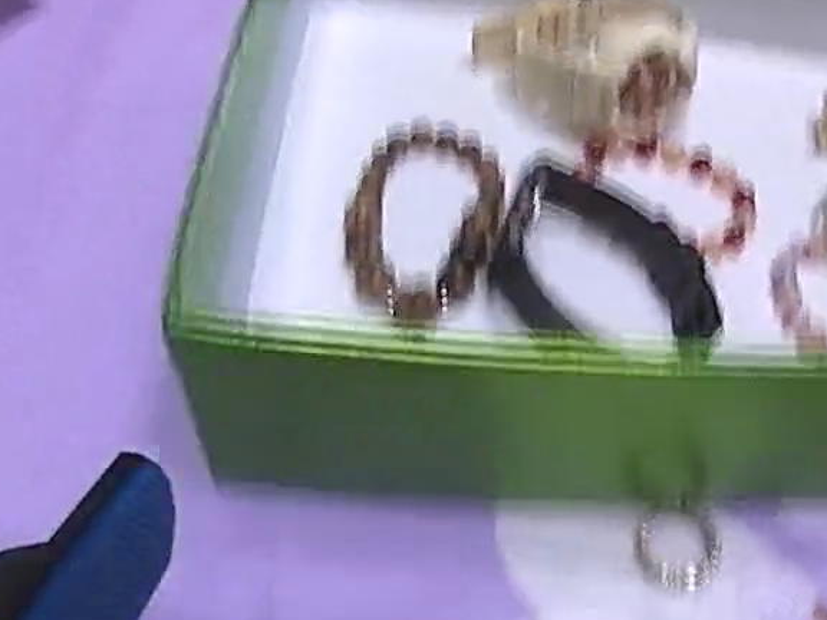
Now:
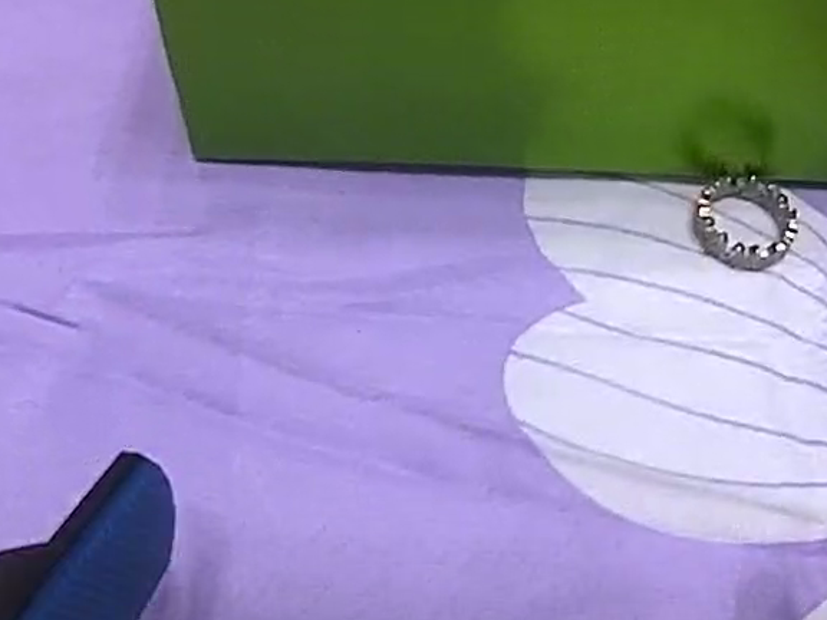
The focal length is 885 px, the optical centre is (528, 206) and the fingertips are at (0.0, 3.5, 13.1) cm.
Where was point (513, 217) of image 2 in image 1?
[484, 547]
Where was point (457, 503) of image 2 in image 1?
out of view
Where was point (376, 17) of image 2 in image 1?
[376, 427]
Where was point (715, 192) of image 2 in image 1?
[654, 522]
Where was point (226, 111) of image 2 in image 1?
[242, 462]
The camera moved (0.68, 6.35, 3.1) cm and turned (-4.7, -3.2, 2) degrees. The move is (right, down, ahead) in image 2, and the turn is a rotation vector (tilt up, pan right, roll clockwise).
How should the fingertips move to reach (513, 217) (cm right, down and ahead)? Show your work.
Same point in image 1: (484, 547)
Lens distortion: too large to triangulate
Estimated depth ~ 17.8 cm
Right of the camera = (x - centre x) * depth / focal length = (513 - 528) * 17.8 / 885 = -0.3 cm
Down from the camera = (y - centre y) * depth / focal length = (217 - 206) * 17.8 / 885 = 0.2 cm
Offset = (right, down, depth) - fingertips = (-0.3, 0.2, 17.8) - (0.0, 3.5, 13.1) = (-0.3, -3.3, 4.7) cm
Would the fingertips close on that exact spot? no
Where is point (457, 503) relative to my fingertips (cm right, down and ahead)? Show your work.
Same point in image 1: out of view, so can't triangulate
Estimated depth ~ 14.1 cm
Right of the camera ~ -1.2 cm
Down from the camera ~ 4.9 cm
Offset = (right, down, depth) - fingertips = (-1.2, 4.9, 14.1) - (0.0, 3.5, 13.1) = (-1.2, 1.4, 1.0) cm
Would the fingertips close on that exact spot? maybe
